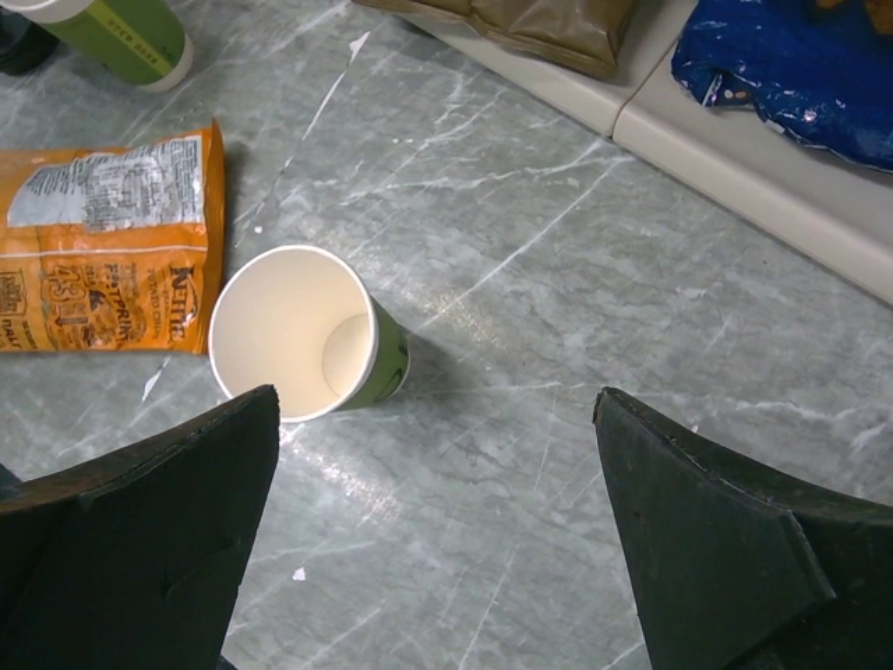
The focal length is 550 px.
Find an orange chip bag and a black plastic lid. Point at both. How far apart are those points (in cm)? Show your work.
Orange chip bag: at (113, 231), depth ≈ 39.7 cm
Black plastic lid: at (25, 45), depth ≈ 46.9 cm
Gap across the image ≈ 21.1 cm
Depth gap = 46.9 - 39.7 = 7.2 cm
Total distance = √(gap across the image² + depth gap²) = √(21.1² + 7.2²) = 22.3 cm
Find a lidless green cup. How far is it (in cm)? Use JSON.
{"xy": [299, 327], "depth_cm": 33.7}
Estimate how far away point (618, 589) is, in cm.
31.6
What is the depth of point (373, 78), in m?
0.412
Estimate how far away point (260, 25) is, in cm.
44.3
